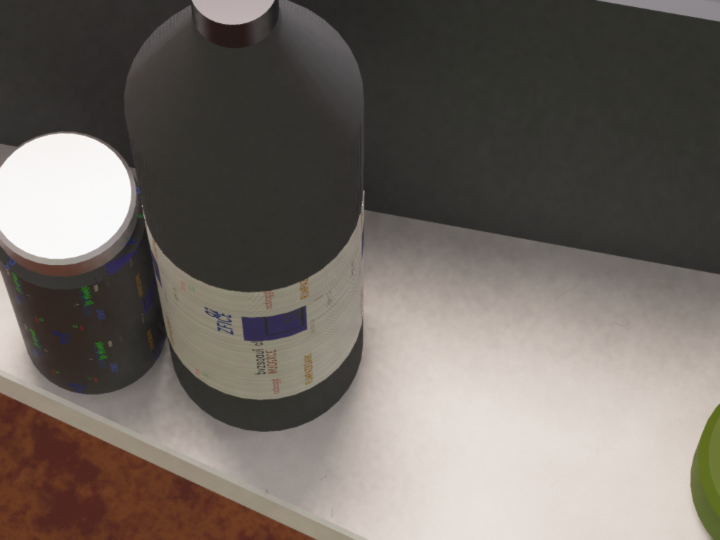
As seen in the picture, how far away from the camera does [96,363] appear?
3.400 feet

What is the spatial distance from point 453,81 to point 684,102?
9.6 cm

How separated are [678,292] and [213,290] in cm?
26.2

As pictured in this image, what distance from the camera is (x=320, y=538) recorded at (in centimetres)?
107.2

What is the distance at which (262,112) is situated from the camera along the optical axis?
83.3 cm

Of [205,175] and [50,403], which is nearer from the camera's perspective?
[205,175]

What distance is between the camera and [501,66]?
96.6 cm

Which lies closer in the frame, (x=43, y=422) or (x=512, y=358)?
(x=512, y=358)

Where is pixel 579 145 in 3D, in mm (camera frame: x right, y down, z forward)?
(93, -53, 1014)

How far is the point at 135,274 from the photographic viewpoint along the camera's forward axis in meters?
0.985

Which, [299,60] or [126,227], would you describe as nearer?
[299,60]

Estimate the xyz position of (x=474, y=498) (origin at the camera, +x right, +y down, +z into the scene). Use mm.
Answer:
(51, 101, 1055)

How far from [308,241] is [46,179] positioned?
0.126 metres

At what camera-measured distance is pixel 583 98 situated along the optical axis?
3.203 ft

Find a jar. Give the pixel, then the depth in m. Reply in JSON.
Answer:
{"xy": [79, 263], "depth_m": 0.949}

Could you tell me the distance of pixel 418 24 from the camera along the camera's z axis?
94.9cm

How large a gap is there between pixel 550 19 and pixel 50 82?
25.1cm

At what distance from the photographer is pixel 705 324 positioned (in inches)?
42.89
